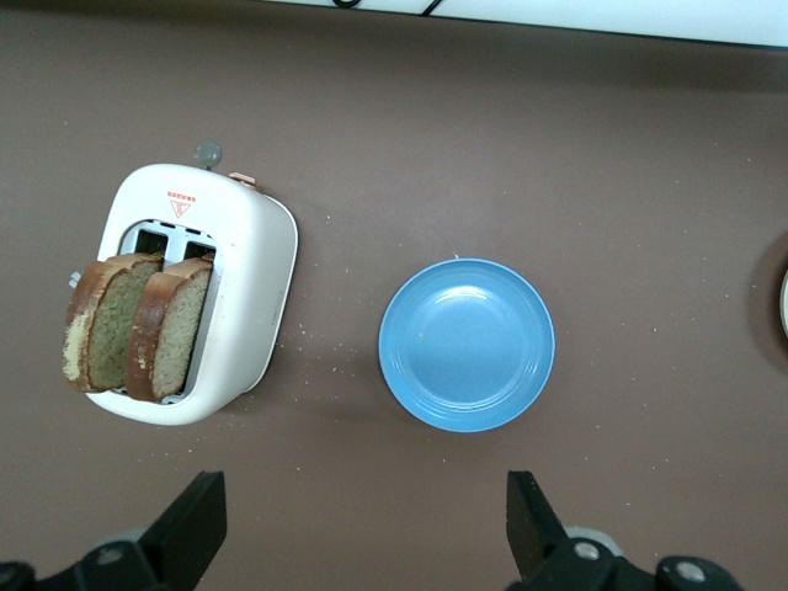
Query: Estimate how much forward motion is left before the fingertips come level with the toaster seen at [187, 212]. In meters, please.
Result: 0.238
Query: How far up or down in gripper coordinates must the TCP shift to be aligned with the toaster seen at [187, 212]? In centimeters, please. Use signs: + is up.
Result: 11.5
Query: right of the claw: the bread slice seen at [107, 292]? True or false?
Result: false
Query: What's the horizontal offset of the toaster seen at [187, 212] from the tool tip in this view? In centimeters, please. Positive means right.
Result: -16.4
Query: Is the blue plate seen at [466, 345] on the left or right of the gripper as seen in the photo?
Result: right
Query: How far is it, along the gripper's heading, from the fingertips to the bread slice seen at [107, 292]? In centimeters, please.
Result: 17.9
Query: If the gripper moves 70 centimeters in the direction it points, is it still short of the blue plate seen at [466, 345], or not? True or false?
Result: false
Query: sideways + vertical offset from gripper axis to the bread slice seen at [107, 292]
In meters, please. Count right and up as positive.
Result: -0.198, 0.053
